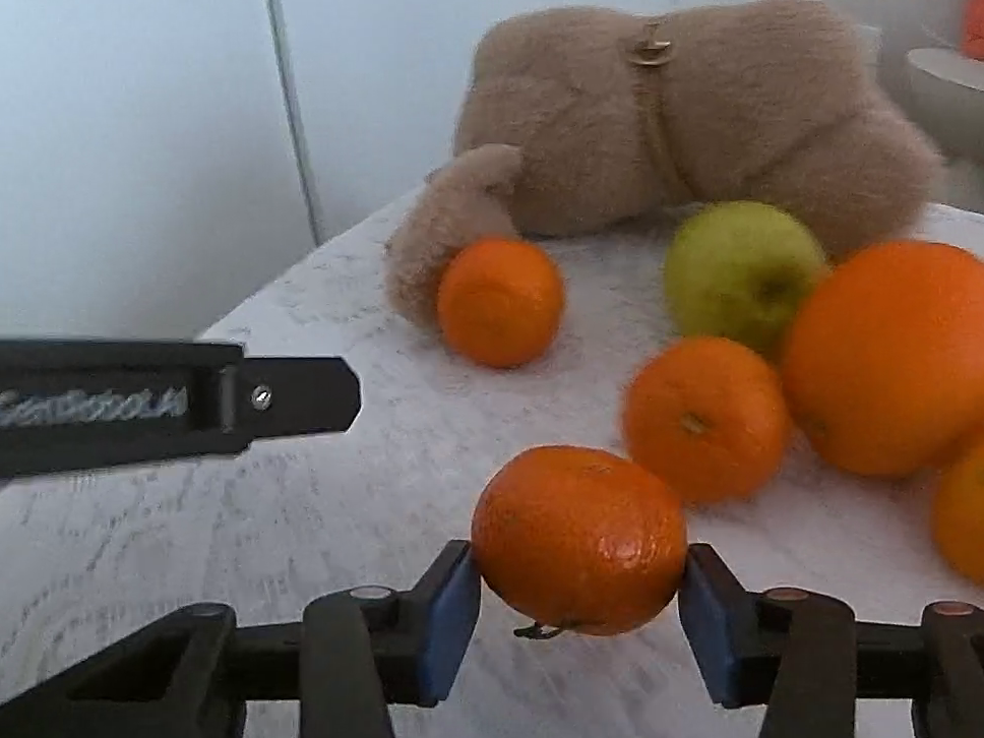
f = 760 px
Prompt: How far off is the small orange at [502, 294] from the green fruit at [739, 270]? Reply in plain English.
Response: Around 7.9 centimetres, point to point.

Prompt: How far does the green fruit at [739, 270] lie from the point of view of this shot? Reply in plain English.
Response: The depth is 23.5 centimetres.

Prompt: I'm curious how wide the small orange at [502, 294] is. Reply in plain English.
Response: Something like 4.4 centimetres.

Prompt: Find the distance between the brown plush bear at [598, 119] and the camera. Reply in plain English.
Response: I'd estimate 29.1 centimetres.

